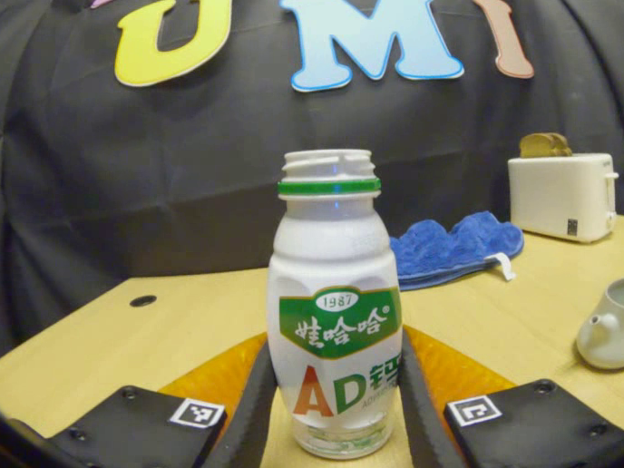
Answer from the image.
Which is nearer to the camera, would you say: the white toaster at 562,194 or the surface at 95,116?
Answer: The white toaster at 562,194 is the nearer one.
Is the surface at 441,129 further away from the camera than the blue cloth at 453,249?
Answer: Yes.
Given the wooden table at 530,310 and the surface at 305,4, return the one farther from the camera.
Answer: The surface at 305,4 is further away.
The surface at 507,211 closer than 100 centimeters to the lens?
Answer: Yes.
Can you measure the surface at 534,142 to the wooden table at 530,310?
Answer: They're about 40.1 centimeters apart.
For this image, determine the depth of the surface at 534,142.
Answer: Somewhere near 41.9 centimeters.
